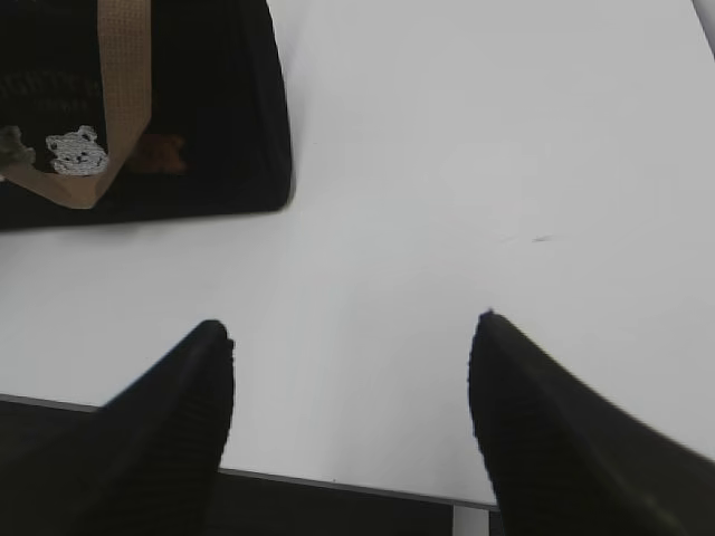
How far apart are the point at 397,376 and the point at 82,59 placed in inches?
10.19

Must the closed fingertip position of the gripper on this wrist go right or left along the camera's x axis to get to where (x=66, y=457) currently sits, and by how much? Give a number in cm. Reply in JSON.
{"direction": "left", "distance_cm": 3.6}

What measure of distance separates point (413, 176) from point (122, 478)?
1.223ft

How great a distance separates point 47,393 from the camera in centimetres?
33.7

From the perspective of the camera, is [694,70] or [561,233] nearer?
[561,233]

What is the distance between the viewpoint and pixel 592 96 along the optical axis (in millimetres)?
464

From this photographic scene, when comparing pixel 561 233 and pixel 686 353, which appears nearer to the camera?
pixel 686 353

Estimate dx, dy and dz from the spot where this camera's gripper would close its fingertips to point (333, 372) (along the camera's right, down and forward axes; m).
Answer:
(-0.015, 0.052, 0.219)

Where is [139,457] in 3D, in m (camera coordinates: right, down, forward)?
(-0.028, 0.027, 0.070)

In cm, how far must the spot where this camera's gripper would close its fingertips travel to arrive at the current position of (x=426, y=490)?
21.4

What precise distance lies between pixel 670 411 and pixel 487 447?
26.6cm

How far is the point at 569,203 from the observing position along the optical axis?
40.4cm

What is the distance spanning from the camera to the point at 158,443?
7.7 cm

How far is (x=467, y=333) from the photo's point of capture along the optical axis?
351 mm

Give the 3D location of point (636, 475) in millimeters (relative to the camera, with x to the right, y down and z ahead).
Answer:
(33, 27, 66)

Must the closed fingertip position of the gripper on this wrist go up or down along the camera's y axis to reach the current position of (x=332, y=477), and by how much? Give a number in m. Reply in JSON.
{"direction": "down", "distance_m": 0.102}

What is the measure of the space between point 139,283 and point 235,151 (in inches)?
4.44

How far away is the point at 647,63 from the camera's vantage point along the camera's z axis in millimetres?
484

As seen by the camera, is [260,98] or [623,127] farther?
[623,127]

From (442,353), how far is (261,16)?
24.5 centimetres

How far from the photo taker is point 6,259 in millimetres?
390

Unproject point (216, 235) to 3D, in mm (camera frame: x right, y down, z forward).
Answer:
(-104, -9, 397)

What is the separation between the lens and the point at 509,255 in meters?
0.382

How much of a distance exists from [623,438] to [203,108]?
0.314 metres

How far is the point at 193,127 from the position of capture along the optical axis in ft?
1.137

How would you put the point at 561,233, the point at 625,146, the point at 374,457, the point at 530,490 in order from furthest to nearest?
the point at 625,146, the point at 561,233, the point at 374,457, the point at 530,490

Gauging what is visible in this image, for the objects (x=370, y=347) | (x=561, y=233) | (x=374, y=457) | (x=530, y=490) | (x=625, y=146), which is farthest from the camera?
(x=625, y=146)
